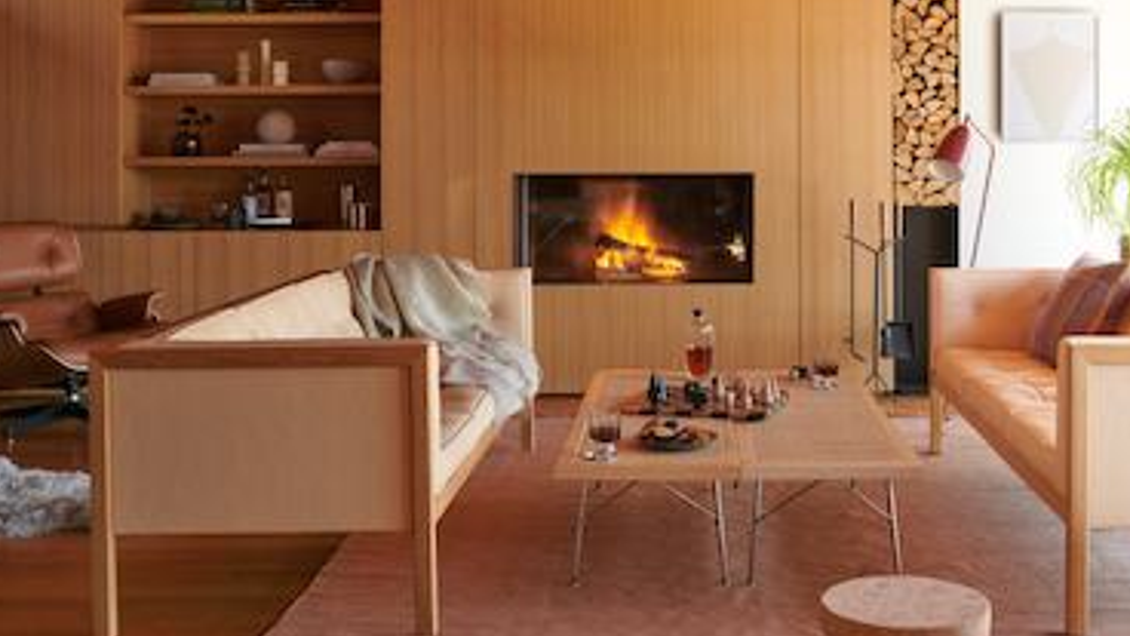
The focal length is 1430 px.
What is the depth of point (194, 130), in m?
7.020
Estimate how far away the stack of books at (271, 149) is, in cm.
675.2
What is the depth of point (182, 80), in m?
6.723
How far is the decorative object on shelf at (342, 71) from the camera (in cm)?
681.4
